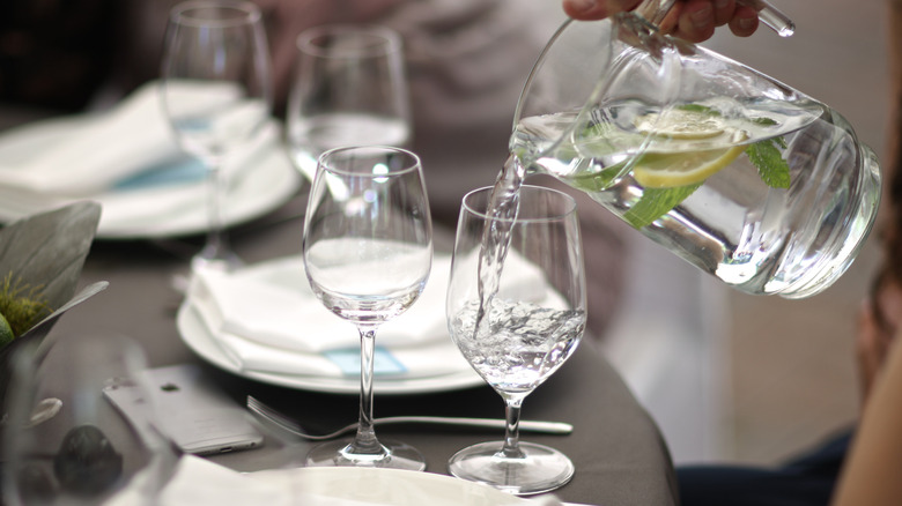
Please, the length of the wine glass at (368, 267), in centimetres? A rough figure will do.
around 19 cm
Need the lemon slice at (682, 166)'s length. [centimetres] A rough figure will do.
I make the lemon slice at (682, 166) about 7 cm.
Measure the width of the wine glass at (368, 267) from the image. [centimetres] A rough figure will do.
Just about 7 cm.
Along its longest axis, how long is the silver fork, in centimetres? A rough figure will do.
Approximately 20 cm.
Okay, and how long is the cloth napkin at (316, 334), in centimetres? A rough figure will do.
It measures roughly 24 cm.
